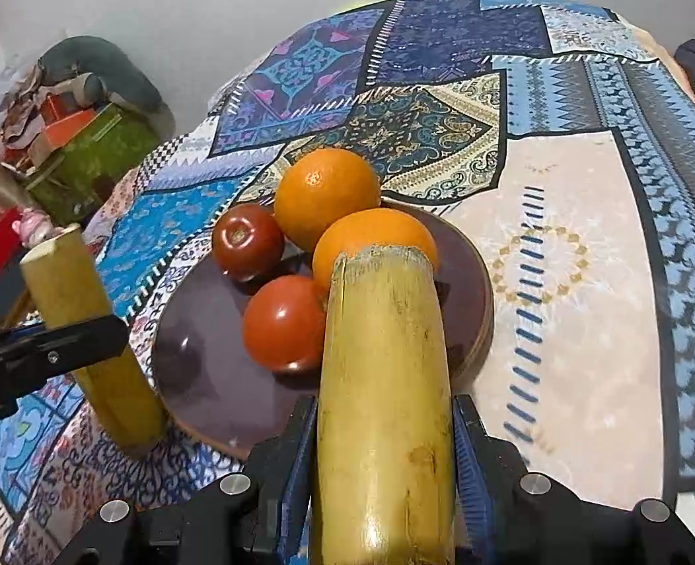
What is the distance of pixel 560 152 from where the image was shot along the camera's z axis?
0.259m

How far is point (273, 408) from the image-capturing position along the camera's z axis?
191 millimetres

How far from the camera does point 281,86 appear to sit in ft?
1.629

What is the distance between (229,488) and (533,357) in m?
0.144

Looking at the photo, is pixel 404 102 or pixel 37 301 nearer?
pixel 37 301

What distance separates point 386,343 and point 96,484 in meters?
0.203

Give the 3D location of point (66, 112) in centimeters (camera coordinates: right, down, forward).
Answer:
(-107.6, -66.0, 118.5)

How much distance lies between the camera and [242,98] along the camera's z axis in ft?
1.667

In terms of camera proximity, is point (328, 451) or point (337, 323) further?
point (337, 323)

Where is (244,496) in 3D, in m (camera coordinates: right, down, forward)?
(-0.021, 0.042, 0.072)

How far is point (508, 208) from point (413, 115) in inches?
6.76

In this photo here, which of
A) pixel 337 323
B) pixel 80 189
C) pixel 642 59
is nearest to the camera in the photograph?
pixel 337 323

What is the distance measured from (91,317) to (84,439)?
0.122m

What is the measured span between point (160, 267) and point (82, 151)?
129.8cm

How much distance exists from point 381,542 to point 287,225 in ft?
0.647

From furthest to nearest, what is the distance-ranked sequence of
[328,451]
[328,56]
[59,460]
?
[328,56], [59,460], [328,451]

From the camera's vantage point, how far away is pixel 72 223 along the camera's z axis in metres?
1.402

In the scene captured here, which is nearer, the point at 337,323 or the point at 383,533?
the point at 383,533

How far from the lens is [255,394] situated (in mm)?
201

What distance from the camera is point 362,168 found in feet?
0.769

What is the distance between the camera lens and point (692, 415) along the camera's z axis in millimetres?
115

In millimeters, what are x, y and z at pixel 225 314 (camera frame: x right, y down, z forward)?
(-77, 20, 251)

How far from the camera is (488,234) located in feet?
0.760
